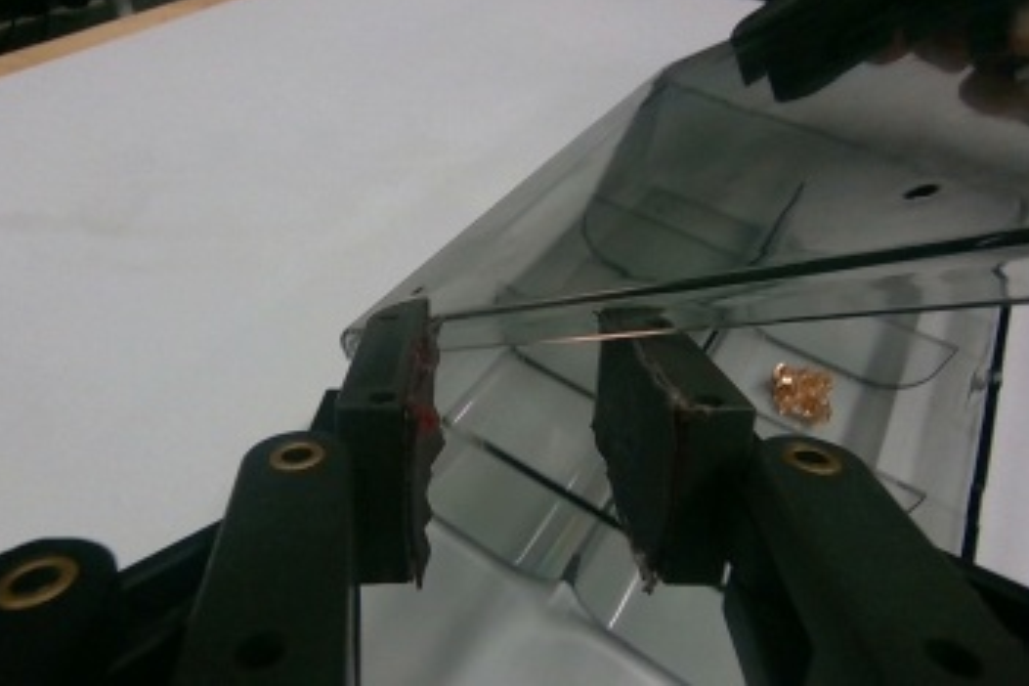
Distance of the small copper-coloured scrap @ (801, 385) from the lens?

Roughly 8 inches from the viewpoint.

